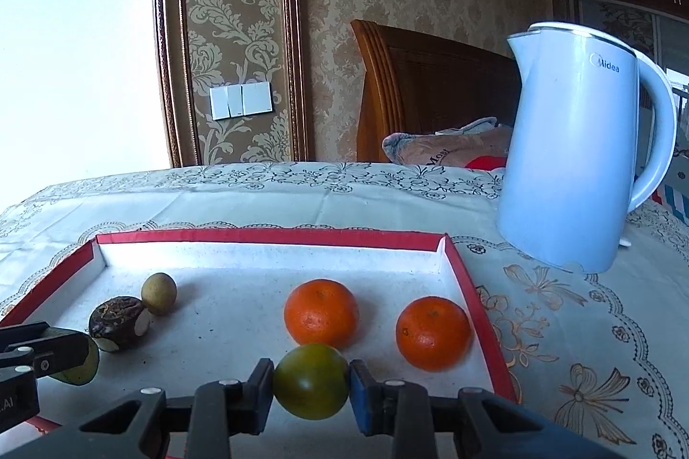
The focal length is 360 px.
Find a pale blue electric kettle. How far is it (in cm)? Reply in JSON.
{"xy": [569, 188], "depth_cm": 25.0}
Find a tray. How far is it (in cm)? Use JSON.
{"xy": [235, 278], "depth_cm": 27.7}
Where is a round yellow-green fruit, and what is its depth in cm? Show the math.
Location: (312, 375)
Endpoints: (310, 344), (310, 419)
Span in the image = 419 - 344 = 75 px
Actual span ~ 2.8 cm
Depth = focal length * actual span / span in the image = 360 * 2.8 / 75 = 13.4 cm
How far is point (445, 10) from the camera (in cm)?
112.3
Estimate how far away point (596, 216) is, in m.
0.246
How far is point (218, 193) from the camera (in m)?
0.459
